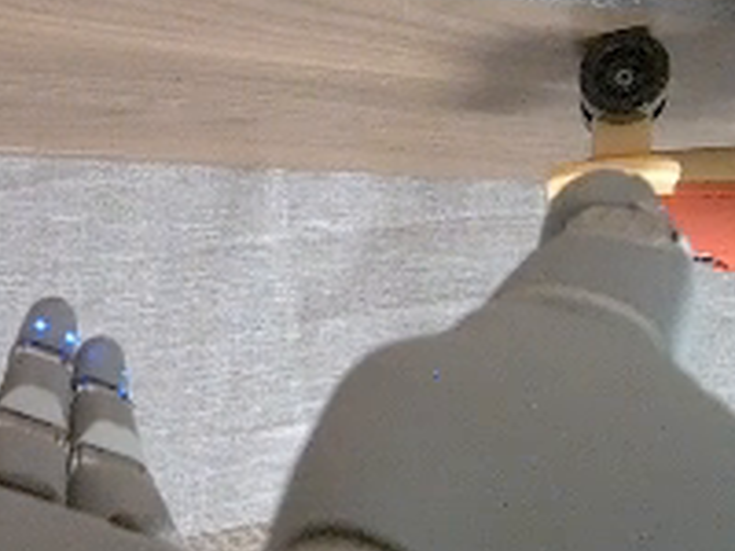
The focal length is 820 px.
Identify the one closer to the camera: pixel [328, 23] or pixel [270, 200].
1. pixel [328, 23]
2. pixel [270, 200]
1
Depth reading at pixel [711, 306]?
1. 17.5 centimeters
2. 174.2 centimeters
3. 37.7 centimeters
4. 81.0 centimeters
4
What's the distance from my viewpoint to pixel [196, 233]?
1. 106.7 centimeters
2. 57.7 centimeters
2
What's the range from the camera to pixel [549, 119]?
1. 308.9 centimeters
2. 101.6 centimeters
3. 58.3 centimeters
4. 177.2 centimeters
3
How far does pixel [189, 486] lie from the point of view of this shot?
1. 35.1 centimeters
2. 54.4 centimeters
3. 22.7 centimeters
2
